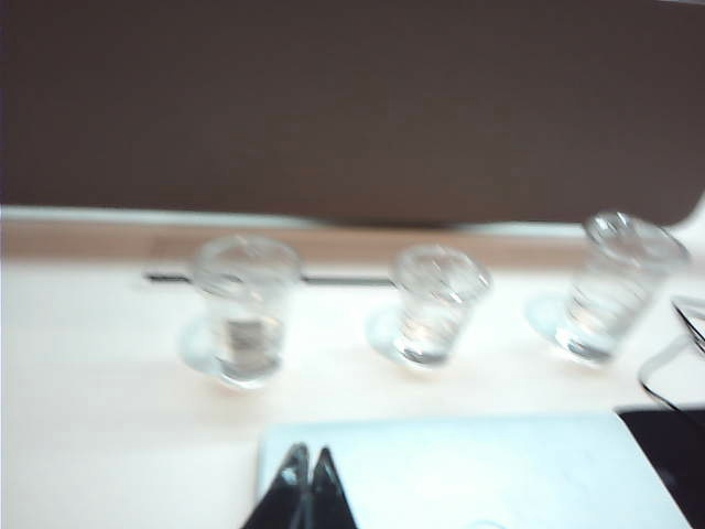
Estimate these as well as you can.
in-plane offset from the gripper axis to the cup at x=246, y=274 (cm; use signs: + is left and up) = (+9.4, -13.8)
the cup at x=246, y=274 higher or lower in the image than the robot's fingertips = higher
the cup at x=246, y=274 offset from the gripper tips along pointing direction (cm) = 31.0
